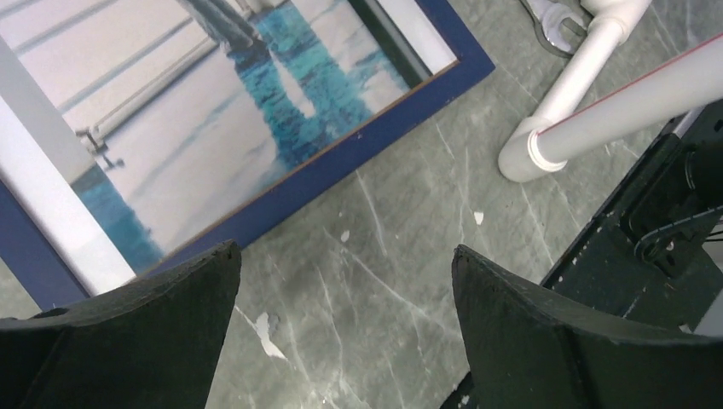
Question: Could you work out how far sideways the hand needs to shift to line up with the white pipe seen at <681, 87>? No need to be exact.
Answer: right 6 in

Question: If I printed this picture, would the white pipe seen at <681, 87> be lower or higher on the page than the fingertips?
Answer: higher

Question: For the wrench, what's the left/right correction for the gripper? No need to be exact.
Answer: right 7 in

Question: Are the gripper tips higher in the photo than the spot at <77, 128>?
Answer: no

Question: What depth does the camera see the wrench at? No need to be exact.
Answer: 13 in

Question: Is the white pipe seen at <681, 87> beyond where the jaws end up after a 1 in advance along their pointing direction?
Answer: yes

